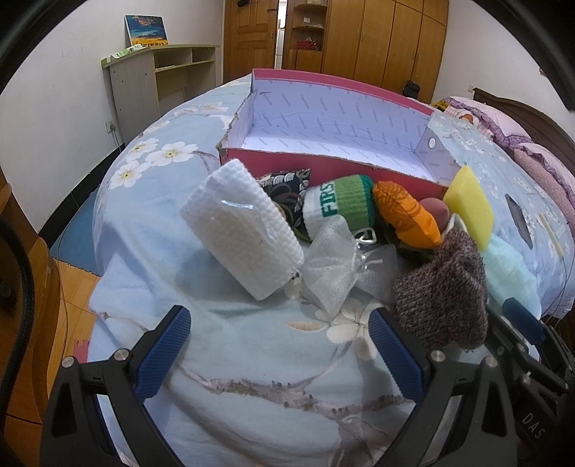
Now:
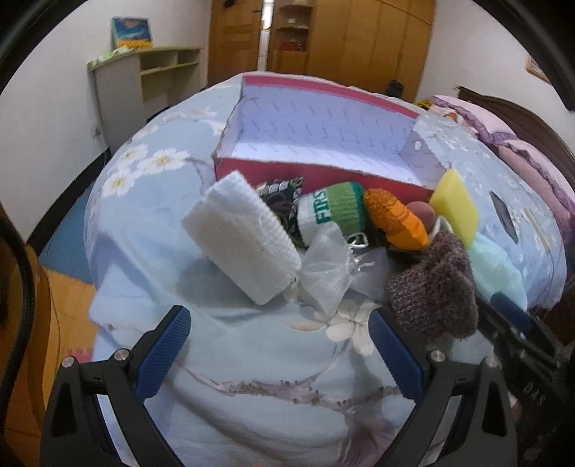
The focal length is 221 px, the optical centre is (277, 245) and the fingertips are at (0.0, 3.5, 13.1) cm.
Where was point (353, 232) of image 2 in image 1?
[361, 227]
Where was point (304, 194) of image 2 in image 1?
[311, 187]
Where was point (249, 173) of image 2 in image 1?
[253, 163]
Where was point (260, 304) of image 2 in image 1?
[259, 300]
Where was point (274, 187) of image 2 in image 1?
[279, 178]
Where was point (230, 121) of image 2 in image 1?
[238, 114]
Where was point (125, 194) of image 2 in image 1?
[132, 186]
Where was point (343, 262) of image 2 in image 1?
[349, 258]
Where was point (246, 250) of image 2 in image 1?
[245, 242]
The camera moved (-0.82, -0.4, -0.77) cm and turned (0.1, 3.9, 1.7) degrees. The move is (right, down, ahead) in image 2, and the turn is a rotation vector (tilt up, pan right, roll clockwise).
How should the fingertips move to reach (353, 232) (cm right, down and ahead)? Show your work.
Same point in image 1: (361, 227)
Lens distortion: small
With the camera's turn undone = (361, 227) rotated by (-0.1, -3.9, -1.7) degrees = (344, 226)
Disparity in x = 344 − 353 = -9 px, too small to triangulate
Depth ≈ 15.8 cm
Right of the camera ≈ 5.6 cm
Down from the camera ≈ -0.9 cm
Offset = (right, down, depth) − fingertips = (5.6, -0.9, 15.8) − (0.0, 3.5, 13.1) = (5.6, -4.4, 2.7) cm
Between the fingers? no
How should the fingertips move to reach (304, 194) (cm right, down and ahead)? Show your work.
Same point in image 1: (311, 187)
Lens distortion: too large to triangulate
Depth ≈ 19.6 cm
Right of the camera = (x − centre x) × depth / focal length = (304 − 277) × 19.6 / 221 = 2.4 cm
Down from the camera = (y − centre y) × depth / focal length = (194 − 245) × 19.6 / 221 = -4.5 cm
Offset = (right, down, depth) − fingertips = (2.4, -4.5, 19.6) − (0.0, 3.5, 13.1) = (2.4, -8.0, 6.5) cm
Between the fingers? no
